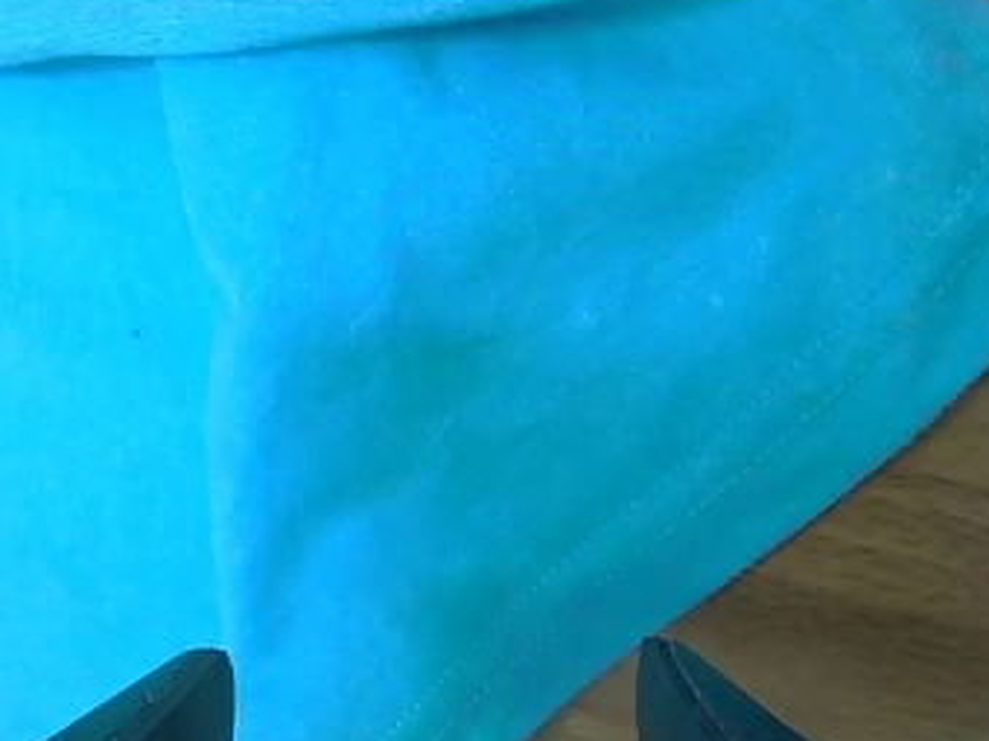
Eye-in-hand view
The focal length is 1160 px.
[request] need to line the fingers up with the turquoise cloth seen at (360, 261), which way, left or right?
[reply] left
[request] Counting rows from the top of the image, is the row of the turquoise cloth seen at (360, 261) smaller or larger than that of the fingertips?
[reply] smaller
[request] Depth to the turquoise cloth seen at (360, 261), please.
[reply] about 17.5 cm
